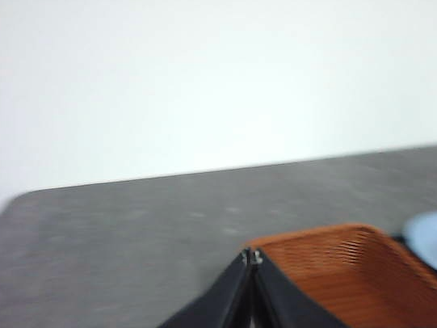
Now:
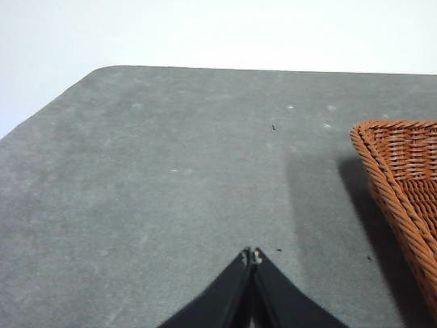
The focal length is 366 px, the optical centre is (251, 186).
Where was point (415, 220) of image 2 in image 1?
out of view
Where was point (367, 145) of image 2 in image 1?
hidden
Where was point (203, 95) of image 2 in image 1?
[119, 215]
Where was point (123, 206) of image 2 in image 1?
out of view
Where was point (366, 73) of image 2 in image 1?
[260, 166]
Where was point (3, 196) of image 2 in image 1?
out of view
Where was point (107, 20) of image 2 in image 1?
[16, 155]
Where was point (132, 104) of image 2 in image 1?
[51, 238]
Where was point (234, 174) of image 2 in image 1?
[153, 301]
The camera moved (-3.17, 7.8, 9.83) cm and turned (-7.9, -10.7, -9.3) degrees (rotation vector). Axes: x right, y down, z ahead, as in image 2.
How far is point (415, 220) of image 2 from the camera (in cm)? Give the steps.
In image 1: out of view, so can't triangulate
Depth by eye: about 23.8 cm
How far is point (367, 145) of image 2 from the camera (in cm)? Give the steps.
In image 1: hidden, so can't triangulate
Depth by eye: about 32.9 cm
